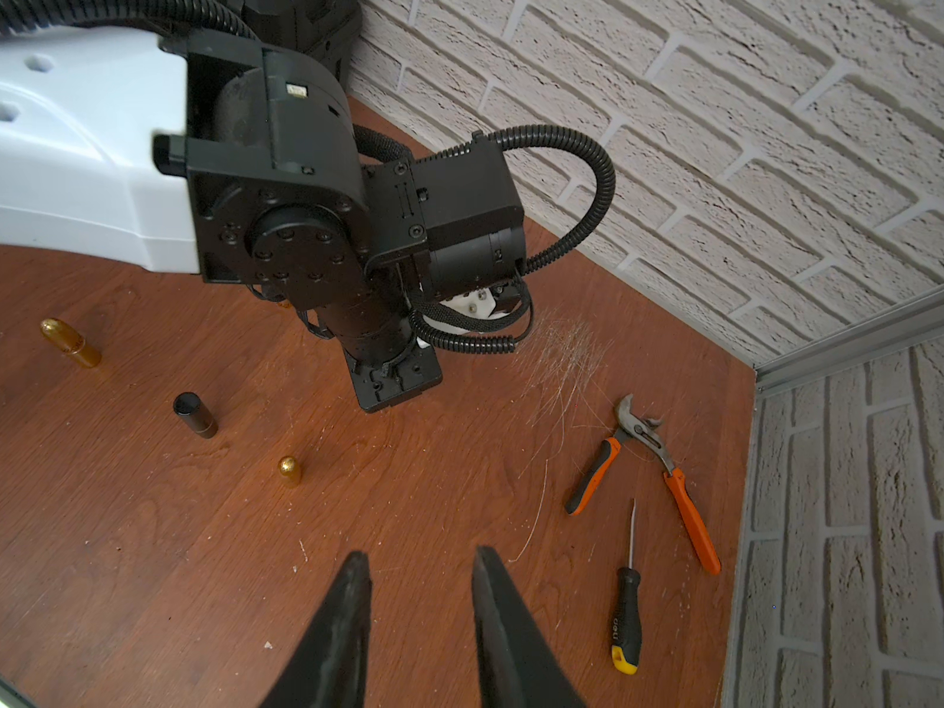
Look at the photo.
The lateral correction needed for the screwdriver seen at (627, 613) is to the right.
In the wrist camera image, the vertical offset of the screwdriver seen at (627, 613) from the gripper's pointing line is 316 millimeters down.
